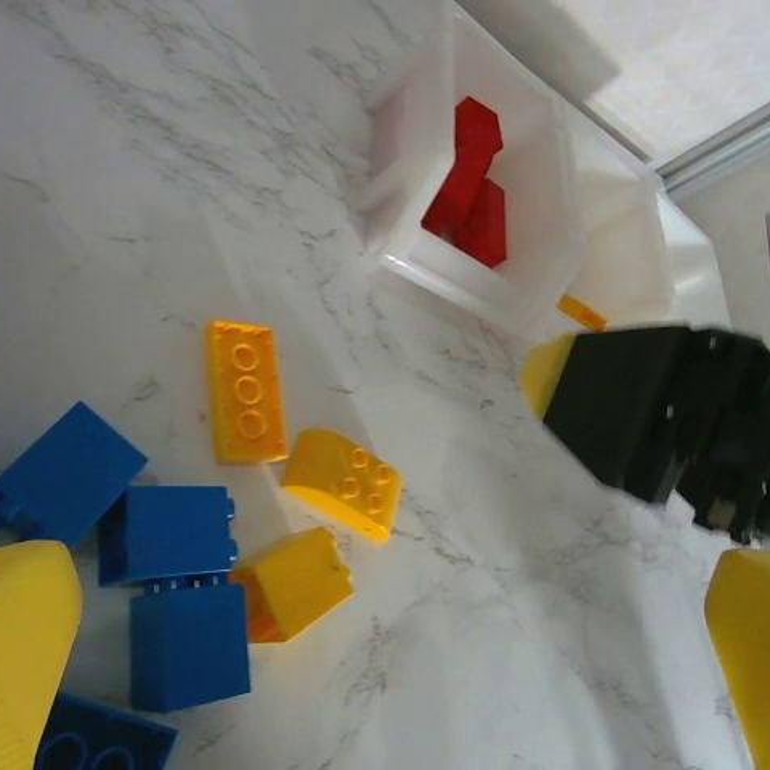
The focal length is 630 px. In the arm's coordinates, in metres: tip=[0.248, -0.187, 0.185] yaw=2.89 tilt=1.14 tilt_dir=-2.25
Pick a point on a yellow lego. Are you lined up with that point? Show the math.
Yellow lego: pixel (247, 413)
Going straight down, the gripper lands at: (52, 633)
Offset right in the picture ≈ 0.056 m
Offset up in the picture ≈ 0.095 m
Picture right, in the arm's axes = (cos(yaw), sin(yaw)) = (cos(2.89), sin(2.89)) = (-0.969, 0.249)
Picture up, in the arm's axes = (-sin(yaw), cos(yaw)) = (-0.249, -0.969)
Move = offset right × picture right + offset up × picture up = 0.056 × (-0.969, 0.249) + 0.095 × (-0.249, -0.969) = (-0.078, -0.078) m
Goal = tip + move = (0.248, -0.187) + (-0.078, -0.078) = (0.170, -0.265) m
Length of the move = √((-0.078)² + (-0.078)²) = 0.110 m
Lined up (within 0.02 m)? 0.110 ≥ 0.02, so no
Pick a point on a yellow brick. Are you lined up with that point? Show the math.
Yellow brick: pixel (332, 474)
Going straight down, the gripper lands at: (52, 633)
Offset right in the picture ≈ 0.099 m
Offset up in the picture ≈ 0.075 m
Picture right, in the arm's axes = (cos(yaw), sin(yaw)) = (cos(2.89), sin(2.89)) = (-0.969, 0.249)
Picture up, in the arm's axes = (-sin(yaw), cos(yaw)) = (-0.249, -0.969)
Move = offset right × picture right + offset up × picture up = 0.099 × (-0.969, 0.249) + 0.075 × (-0.249, -0.969) = (-0.115, -0.048) m
Goal = tip + move = (0.248, -0.187) + (-0.115, -0.048) = (0.133, -0.235) m
Length of the move = √((-0.115)² + (-0.048)²) = 0.125 m
Lined up (within 0.02 m)? 0.125 ≥ 0.02, so no
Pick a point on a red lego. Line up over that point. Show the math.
Red lego: pixel (482, 233)
Going straight down, the gripper lands at: (52, 633)
Offset right in the picture ≈ 0.200 m
Offset up in the picture ≈ 0.262 m
Picture right, in the arm's axes = (cos(yaw), sin(yaw)) = (cos(2.89), sin(2.89)) = (-0.969, 0.249)
Picture up, in the arm's axes = (-sin(yaw), cos(yaw)) = (-0.249, -0.969)
Move = offset right × picture right + offset up × picture up = 0.200 × (-0.969, 0.249) + 0.262 × (-0.249, -0.969) = (-0.259, -0.204) m
Goal = tip + move = (0.248, -0.187) + (-0.259, -0.204) = (-0.011, -0.391) m
Length of the move = √((-0.259)² + (-0.204)²) = 0.330 m
Lined up before the move (within 0.02 m)? 0.330 ≥ 0.02, so no
